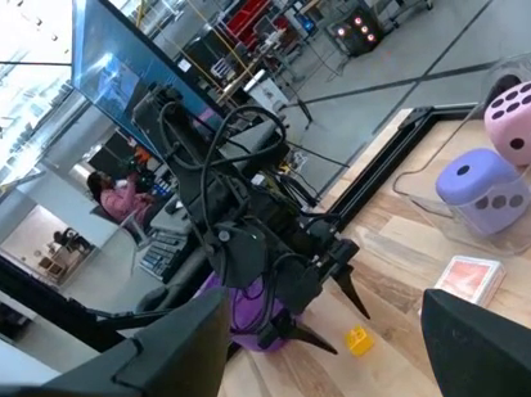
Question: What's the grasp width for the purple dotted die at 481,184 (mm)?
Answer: 104 mm

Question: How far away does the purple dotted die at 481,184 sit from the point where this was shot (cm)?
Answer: 48.7 cm

